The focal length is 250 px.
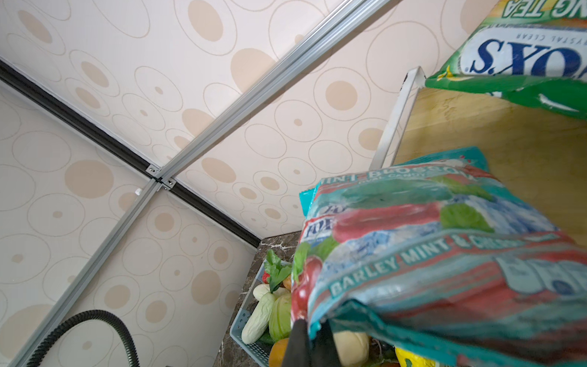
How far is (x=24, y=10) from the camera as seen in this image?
52.0 centimetres

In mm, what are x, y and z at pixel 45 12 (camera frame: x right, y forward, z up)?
(-460, 507, 298)

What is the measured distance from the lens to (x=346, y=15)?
322mm

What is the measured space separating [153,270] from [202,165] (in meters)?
0.340

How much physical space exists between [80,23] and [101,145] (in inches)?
13.93

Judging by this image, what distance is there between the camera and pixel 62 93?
2.257 feet

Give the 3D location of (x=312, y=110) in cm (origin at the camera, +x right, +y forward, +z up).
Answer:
(4.0, 48.8, 13.2)

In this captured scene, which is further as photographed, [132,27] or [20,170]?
[20,170]

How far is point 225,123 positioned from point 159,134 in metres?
0.271

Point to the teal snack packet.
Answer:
(457, 256)

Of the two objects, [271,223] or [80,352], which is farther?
[271,223]

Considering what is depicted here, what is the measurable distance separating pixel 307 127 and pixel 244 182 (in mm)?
307

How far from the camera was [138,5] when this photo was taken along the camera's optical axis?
0.434m

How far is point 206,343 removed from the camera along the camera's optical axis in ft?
2.758

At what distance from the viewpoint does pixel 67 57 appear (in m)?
0.583

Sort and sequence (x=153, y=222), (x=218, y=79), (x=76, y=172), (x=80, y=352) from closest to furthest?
(x=218, y=79)
(x=80, y=352)
(x=76, y=172)
(x=153, y=222)

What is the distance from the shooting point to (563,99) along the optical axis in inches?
4.82

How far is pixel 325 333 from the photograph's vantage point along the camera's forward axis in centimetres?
7.3
